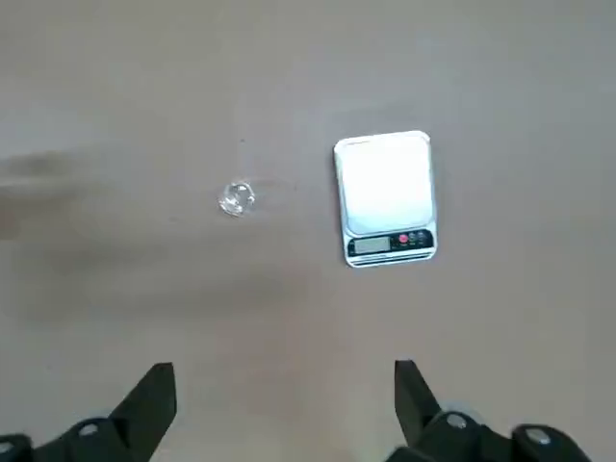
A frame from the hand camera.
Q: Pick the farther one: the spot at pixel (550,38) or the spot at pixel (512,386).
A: The spot at pixel (512,386).
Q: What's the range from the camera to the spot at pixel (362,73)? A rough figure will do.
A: Roughly 0.57 metres.
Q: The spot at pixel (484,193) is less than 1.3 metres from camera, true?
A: Yes.
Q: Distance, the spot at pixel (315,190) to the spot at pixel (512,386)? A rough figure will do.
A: Roughly 0.49 metres.
